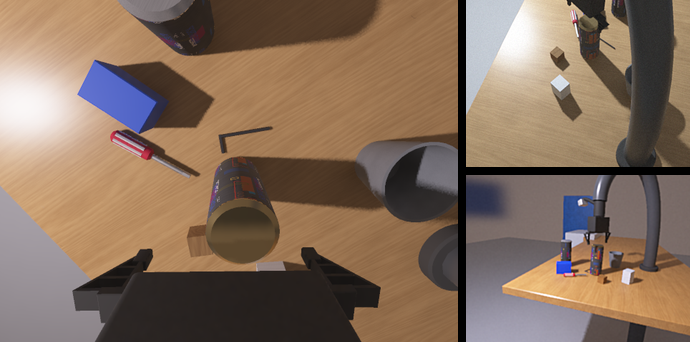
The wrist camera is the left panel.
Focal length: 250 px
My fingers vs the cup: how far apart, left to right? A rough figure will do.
20 cm to the right.
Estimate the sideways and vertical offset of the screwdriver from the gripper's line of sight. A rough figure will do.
9 cm to the left, 5 cm up.
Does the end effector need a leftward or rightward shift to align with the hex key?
Right.
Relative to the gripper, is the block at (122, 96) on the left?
Yes.
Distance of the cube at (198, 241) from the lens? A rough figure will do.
30 cm.
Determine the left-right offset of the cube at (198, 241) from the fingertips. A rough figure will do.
3 cm to the left.
